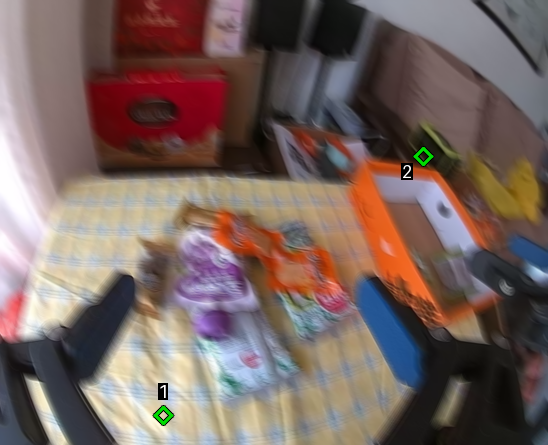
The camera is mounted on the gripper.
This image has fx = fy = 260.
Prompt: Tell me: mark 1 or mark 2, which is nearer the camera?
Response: Mark 1 is in front.

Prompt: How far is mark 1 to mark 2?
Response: Looks like 29.5in.

